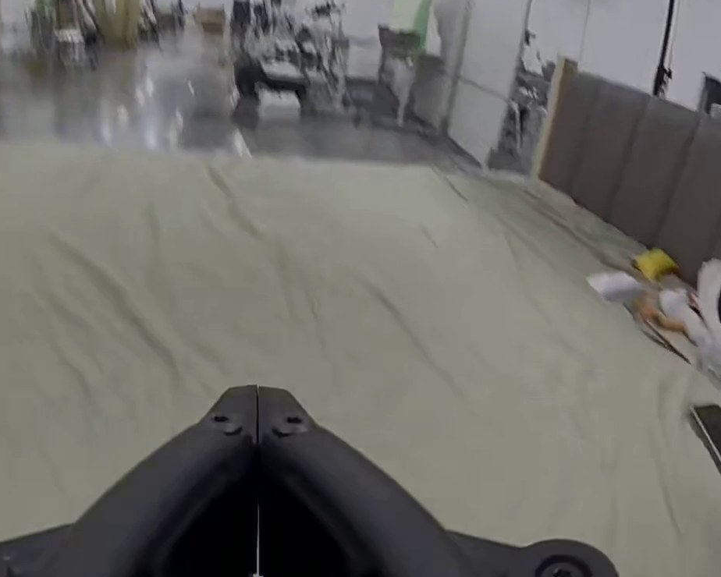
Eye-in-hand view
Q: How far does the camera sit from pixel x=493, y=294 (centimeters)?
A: roughly 69.3cm
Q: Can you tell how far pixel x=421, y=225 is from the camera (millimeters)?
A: roughly 862mm
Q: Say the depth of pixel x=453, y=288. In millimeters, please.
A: roughly 683mm
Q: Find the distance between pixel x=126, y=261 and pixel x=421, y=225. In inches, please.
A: roughly 21.6in
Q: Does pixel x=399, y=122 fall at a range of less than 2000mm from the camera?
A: no
